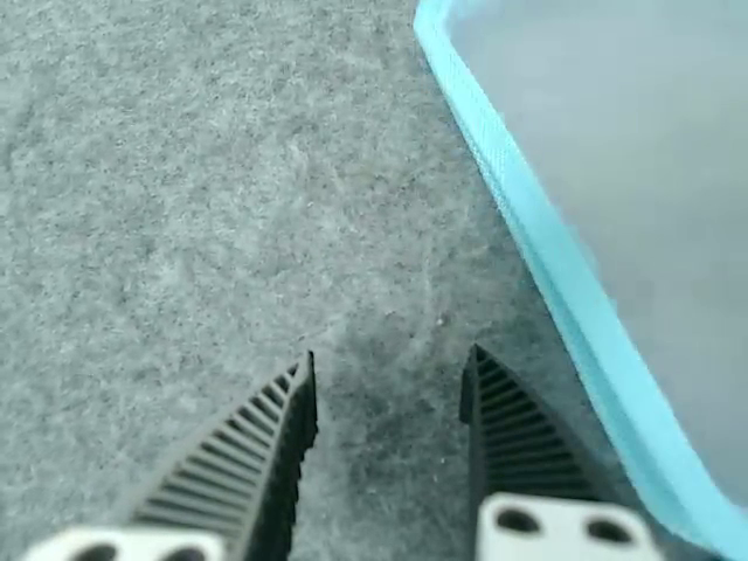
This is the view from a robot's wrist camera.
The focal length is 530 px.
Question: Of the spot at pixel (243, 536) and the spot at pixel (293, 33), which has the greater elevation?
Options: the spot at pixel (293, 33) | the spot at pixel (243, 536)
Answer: the spot at pixel (243, 536)

